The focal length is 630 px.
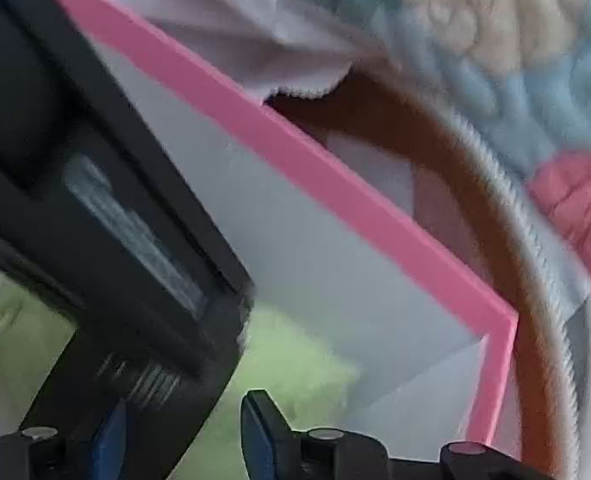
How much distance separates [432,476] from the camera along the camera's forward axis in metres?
0.092

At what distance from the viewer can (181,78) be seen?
0.605 ft

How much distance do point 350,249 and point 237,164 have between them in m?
0.043

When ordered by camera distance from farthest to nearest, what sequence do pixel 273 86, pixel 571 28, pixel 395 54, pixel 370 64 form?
pixel 273 86 → pixel 370 64 → pixel 395 54 → pixel 571 28

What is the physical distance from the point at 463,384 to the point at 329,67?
12.5 cm

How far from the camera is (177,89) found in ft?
0.614

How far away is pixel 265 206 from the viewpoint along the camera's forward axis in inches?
7.89

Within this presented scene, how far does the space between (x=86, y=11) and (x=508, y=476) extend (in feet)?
0.557

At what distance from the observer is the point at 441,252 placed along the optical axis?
0.188 meters

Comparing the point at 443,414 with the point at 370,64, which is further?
the point at 370,64

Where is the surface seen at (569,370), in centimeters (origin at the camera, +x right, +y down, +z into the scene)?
(9.2, 4.1, 19.5)

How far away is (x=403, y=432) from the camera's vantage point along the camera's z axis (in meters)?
0.195

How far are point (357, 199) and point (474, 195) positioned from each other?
4.7cm

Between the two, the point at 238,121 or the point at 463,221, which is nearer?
the point at 238,121

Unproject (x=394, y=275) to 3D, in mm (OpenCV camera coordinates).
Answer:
(31, 11, 196)

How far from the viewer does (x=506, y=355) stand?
7.12 inches

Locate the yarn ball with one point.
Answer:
(302, 365)

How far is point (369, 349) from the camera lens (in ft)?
0.697
